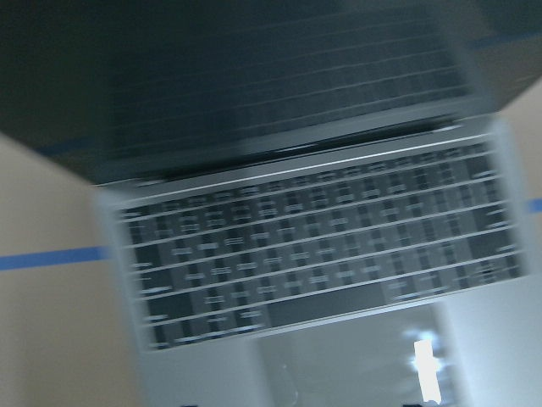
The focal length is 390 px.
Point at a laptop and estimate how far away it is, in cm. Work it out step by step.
Pixel: (313, 216)
Opposite edges: (98, 205), (523, 202)
Span in pixels = √((523 - 98)² + (205 - 202)²) = 425 px
Real span ≈ 30.5 cm
Distance from the camera = focal length · real span / span in pixels = 390 · 30.5 / 425 = 28.0 cm
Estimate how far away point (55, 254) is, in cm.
28.1
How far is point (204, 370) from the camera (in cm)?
27.4
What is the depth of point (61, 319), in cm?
27.9
